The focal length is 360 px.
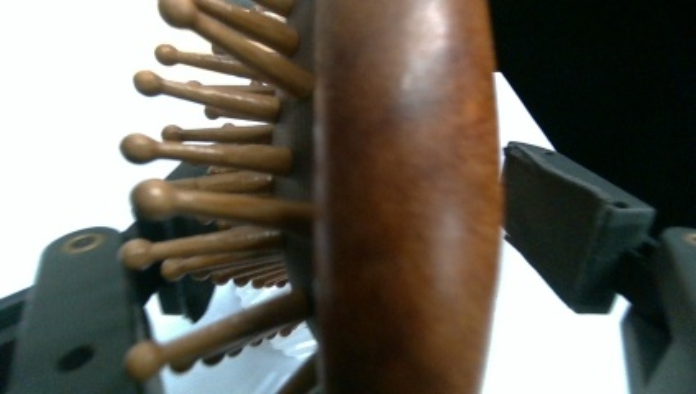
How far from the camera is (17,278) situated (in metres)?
0.151

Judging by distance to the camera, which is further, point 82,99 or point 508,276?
point 508,276

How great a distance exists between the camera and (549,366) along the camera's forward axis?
11.36 inches

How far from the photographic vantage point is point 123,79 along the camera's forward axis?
22.1 cm

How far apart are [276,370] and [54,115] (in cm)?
18.0

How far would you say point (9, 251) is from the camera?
0.505ft

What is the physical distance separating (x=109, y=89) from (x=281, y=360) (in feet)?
0.618

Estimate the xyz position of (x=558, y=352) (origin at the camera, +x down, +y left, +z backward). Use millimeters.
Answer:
(132, -180, -302)

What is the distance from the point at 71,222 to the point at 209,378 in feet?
0.329

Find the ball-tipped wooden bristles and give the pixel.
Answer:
(209,148)

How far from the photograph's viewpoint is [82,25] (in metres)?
0.245

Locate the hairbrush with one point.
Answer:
(406, 206)

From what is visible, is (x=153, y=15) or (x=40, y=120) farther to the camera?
(x=153, y=15)

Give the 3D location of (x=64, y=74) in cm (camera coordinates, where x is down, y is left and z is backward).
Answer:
(-7.7, 17.7, -22.1)

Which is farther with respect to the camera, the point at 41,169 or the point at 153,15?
the point at 153,15

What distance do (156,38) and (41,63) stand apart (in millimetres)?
78

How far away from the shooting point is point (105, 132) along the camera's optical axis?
20.0 centimetres

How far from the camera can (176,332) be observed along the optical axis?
0.558 feet

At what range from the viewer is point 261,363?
0.602ft
